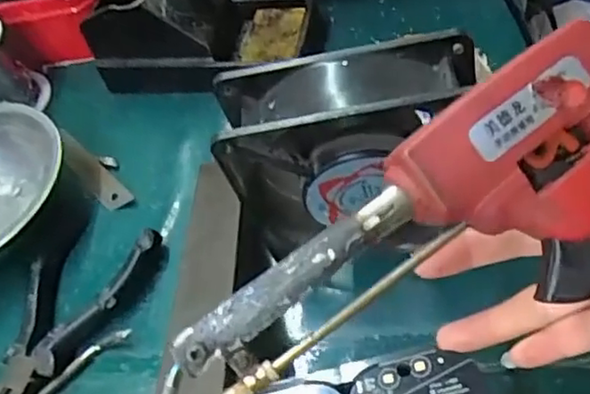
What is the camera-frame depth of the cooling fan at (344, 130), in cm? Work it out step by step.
Opposite edges: (228, 180), (471, 39)
Physical size across the view ≈ 13.8 cm
Size in pixels = √((471 - 228)² + (180 - 39)²) = 281 px
Focal length ≈ 640 px
Depth = focal length × physical size / size in pixels = 640 × 13.8 / 281 = 31.4 cm
